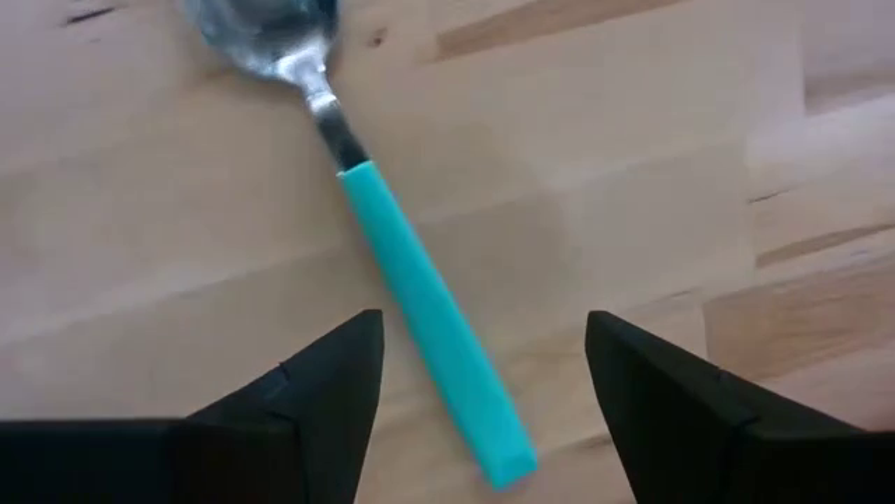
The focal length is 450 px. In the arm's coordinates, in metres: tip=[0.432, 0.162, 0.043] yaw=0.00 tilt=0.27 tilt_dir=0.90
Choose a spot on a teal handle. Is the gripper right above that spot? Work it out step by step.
Teal handle: at (435, 322)
Where the gripper would land: (462, 298)
Error right in the picture ≈ -0.010 m
Error up in the picture ≈ -0.005 m
Picture right, in the arm's axes = (cos(yaw), sin(yaw)) = (cos(0.00), sin(0.00)) = (1.000, 0.000)
Picture up, in the arm's axes = (-sin(yaw), cos(yaw)) = (0.000, 1.000)
Move = error right × picture right + error up × picture up = -0.010 × (1.000, 0.000) + (-0.005) × (0.000, 1.000) = (-0.010, -0.005) m
New position = tip + move = (0.432, 0.162) + (-0.010, -0.005) = (0.422, 0.157) m
Distance to move = √((-0.010)² + (-0.005)²) = 0.011 m
Lined up (within 0.02 m)? 0.011 < 0.02, so yes
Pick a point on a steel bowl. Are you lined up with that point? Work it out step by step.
Steel bowl: at (266, 28)
Where the gripper would land: (462, 298)
Error right in the picture ≈ -0.055 m
Error up in the picture ≈ 0.079 m
Picture right, in the arm's axes = (cos(yaw), sin(yaw)) = (cos(0.00), sin(0.00)) = (1.000, 0.000)
Picture up, in the arm's axes = (-sin(yaw), cos(yaw)) = (0.000, 1.000)
Move = error right × picture right + error up × picture up = -0.055 × (1.000, 0.000) + 0.079 × (0.000, 1.000) = (-0.055, 0.079) m
New position = tip + move = (0.432, 0.162) + (-0.055, 0.079) = (0.377, 0.241) m
Distance to move = √((-0.055)² + 0.079²) = 0.096 m
Lined up (within 0.02 m)? 0.096 ≥ 0.02, so no
